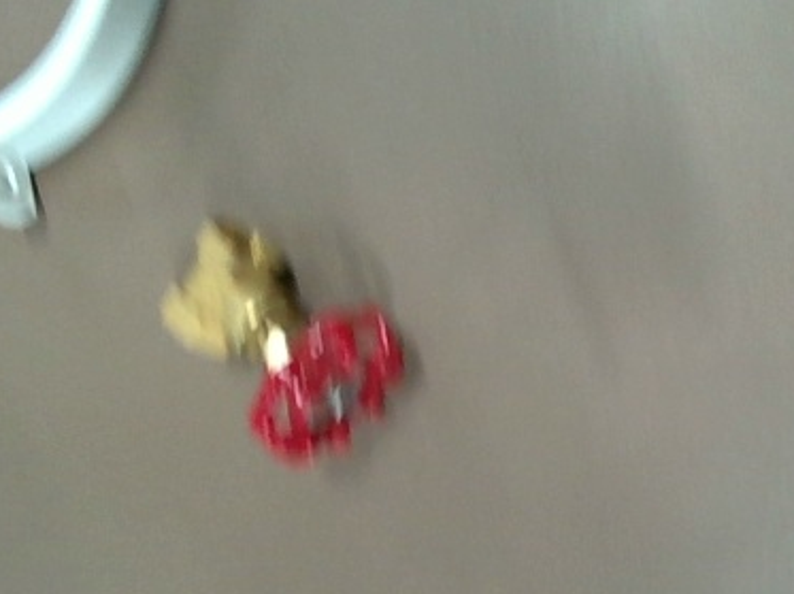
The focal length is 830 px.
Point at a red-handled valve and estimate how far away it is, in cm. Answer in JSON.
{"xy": [345, 363], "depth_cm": 22.9}
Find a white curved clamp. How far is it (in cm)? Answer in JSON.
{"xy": [71, 86], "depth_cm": 25.1}
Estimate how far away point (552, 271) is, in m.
0.249
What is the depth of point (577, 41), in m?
0.236
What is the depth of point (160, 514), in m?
0.292
